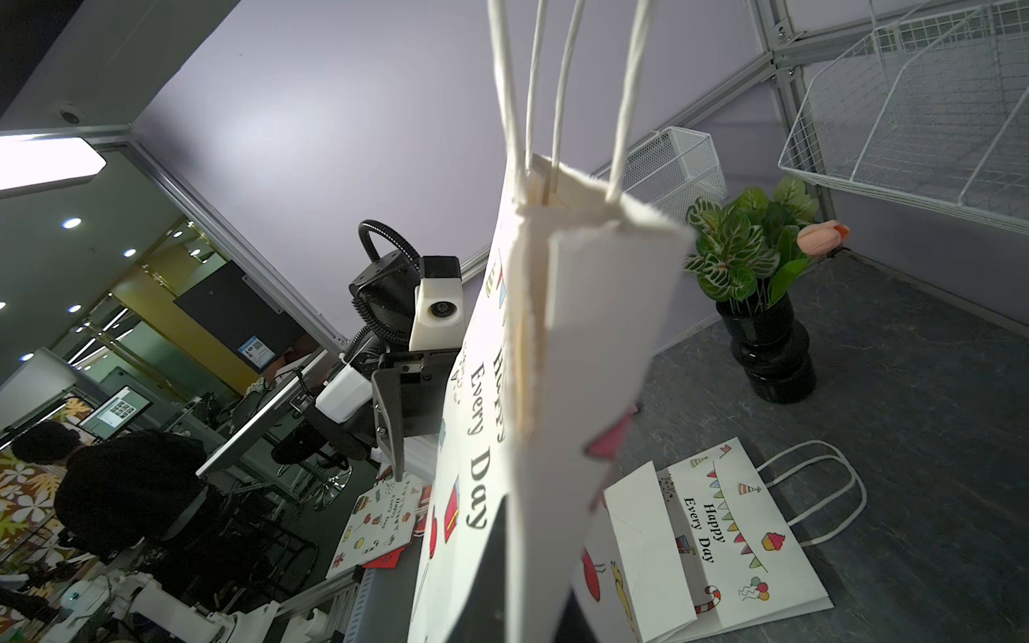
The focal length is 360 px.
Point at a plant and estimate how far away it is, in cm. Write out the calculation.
Location: (748, 262)
Endpoints: (740, 194), (769, 307)
Span in the image = sqrt((769 - 740)**2 + (307 - 194)**2) = 117 px
Real span ~ 15.1 cm
Depth = focal length * real span / span in the image = 360 * 15.1 / 117 = 46.5 cm
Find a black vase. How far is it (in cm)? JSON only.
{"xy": [769, 336], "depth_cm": 52.0}
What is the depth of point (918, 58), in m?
0.414
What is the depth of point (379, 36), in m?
0.600
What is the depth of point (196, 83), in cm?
62.3
